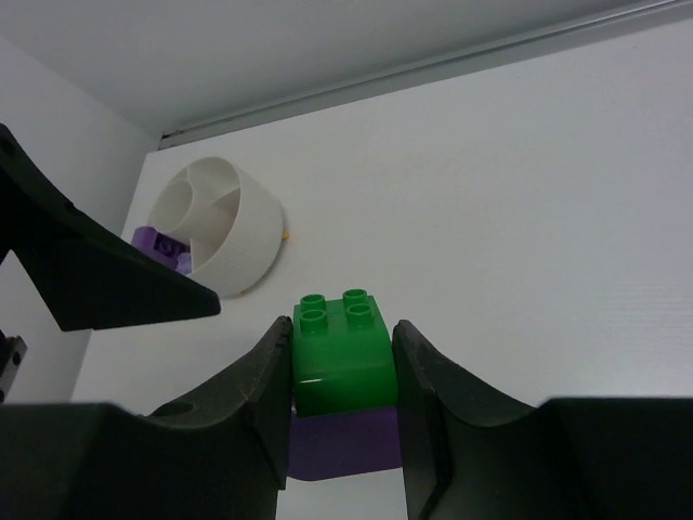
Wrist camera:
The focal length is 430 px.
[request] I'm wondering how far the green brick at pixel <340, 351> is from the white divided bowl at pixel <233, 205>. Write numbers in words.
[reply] Thirty-seven centimetres
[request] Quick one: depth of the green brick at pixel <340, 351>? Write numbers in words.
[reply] Thirteen centimetres
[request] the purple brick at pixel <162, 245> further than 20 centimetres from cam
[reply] Yes
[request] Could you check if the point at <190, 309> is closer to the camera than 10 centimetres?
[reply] No
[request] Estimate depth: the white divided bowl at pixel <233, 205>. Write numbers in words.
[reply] Forty-six centimetres
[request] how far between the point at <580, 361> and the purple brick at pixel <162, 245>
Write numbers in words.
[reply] Forty-one centimetres
